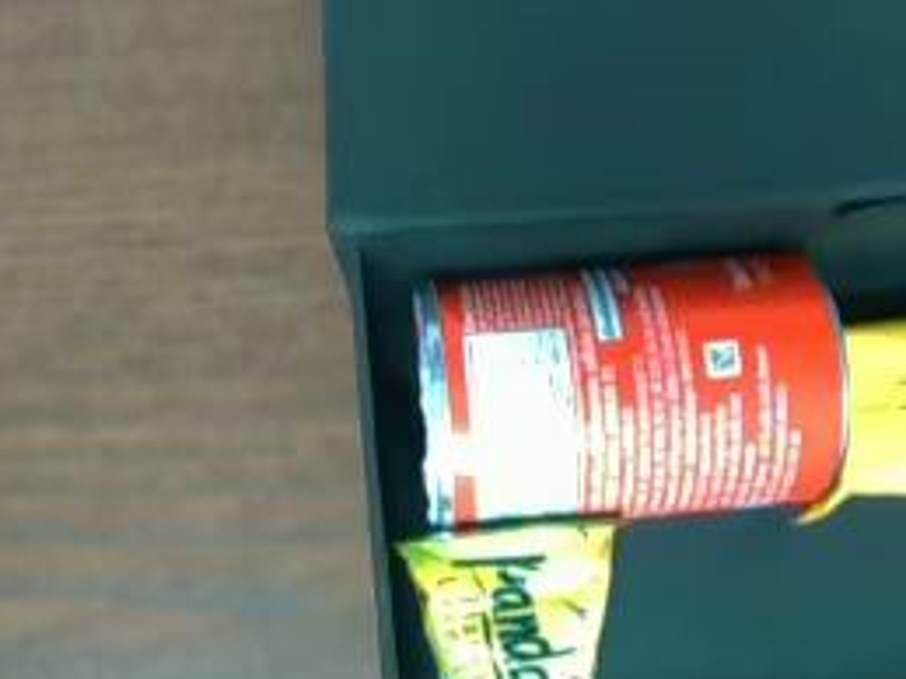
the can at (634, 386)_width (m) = 0.061
